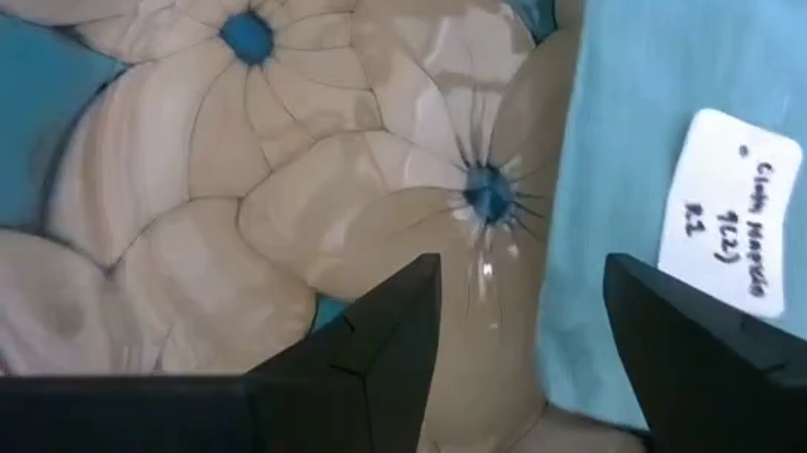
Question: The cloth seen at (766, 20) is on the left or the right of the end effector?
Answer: The answer is right.

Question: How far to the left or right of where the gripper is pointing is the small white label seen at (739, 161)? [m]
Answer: For the small white label seen at (739, 161): 0.069m to the right.

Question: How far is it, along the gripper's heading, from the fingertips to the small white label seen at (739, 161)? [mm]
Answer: Close to 43mm.

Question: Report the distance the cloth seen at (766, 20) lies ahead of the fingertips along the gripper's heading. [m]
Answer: The cloth seen at (766, 20): 0.060m.

